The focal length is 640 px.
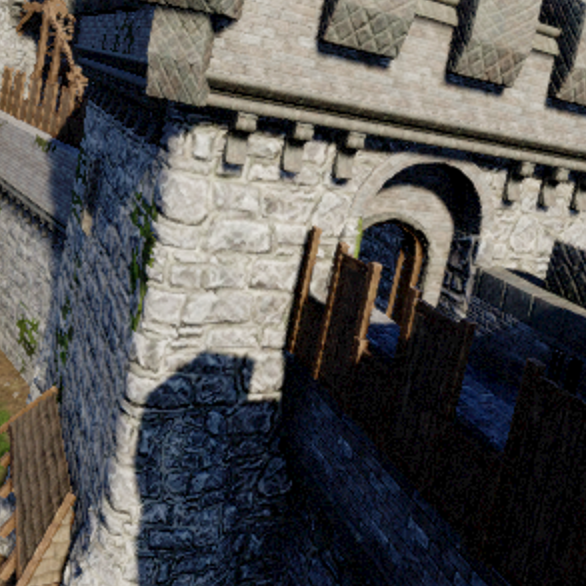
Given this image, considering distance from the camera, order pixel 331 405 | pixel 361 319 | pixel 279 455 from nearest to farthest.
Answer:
pixel 361 319 < pixel 331 405 < pixel 279 455

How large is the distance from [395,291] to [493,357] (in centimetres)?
247

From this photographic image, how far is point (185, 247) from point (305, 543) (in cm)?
576

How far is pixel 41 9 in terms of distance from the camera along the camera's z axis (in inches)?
1127

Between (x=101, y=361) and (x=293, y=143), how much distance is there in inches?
233

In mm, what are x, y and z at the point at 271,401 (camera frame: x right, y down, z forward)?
(-362, 1787, 12040)

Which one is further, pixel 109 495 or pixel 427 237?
pixel 427 237

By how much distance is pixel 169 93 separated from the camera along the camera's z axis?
29.5ft

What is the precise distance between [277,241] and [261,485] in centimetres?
459

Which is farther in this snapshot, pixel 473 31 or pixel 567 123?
pixel 567 123

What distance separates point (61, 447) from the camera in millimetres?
15358

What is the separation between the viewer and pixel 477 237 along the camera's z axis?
1279 cm

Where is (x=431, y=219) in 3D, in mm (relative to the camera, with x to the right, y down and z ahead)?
(2854, -1574, 13032)

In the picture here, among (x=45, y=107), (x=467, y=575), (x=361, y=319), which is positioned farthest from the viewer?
(x=45, y=107)

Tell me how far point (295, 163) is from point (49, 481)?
912 centimetres

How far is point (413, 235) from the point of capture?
515 inches

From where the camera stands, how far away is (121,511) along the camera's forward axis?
38.2 ft

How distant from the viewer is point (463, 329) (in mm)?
7554

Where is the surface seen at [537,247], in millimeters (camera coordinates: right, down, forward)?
(5226, -1040, 13571)

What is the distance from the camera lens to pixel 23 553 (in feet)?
45.9

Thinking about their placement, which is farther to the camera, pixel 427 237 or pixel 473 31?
pixel 427 237

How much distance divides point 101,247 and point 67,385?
399 centimetres

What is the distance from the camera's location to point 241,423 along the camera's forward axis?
1193 cm
